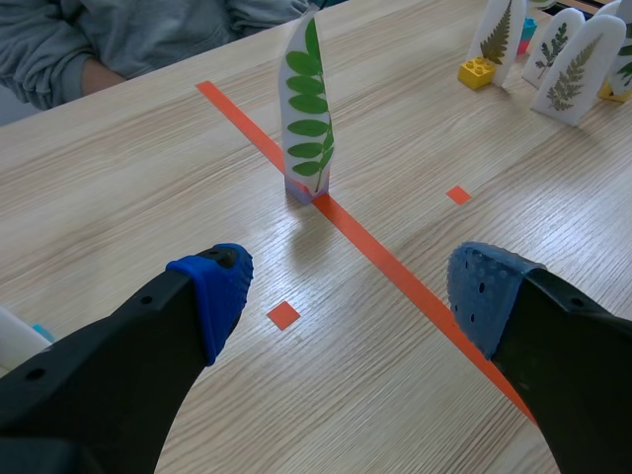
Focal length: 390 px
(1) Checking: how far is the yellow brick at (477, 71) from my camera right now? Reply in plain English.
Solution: Around 489mm.
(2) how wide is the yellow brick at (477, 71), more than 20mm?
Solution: Yes
